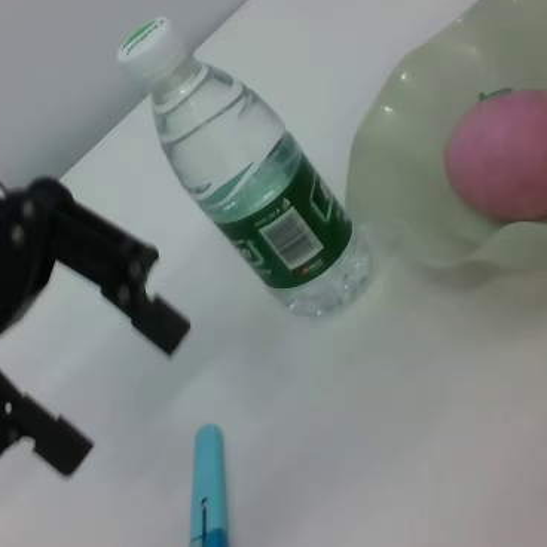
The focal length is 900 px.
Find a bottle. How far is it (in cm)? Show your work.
Location: (254, 193)
Opposite edges: (141, 29), (342, 305)
Apparent size = √((342 - 141)² + (305 - 29)²) = 341 px
True size ≈ 17.9 cm
Depth = focal length × true size / apparent size = 900 × 17.9 / 341 = 47.2 cm
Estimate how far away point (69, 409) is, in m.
0.57
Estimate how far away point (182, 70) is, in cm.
42.1
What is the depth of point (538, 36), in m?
0.49
